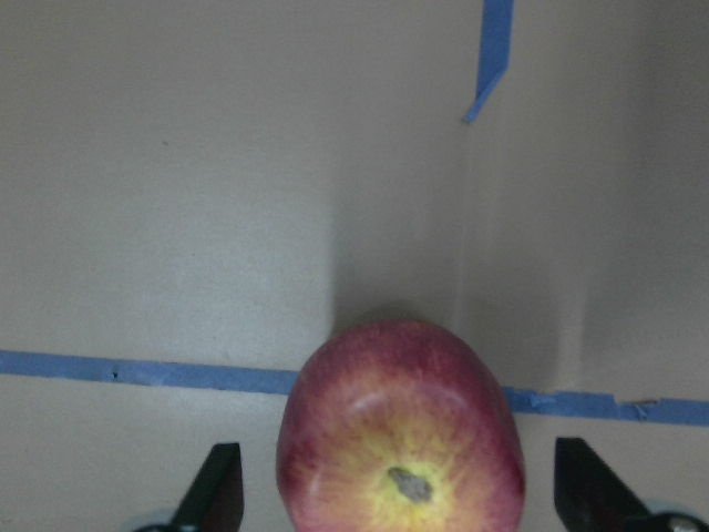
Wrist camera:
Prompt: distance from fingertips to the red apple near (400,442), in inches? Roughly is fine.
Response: 1 in.

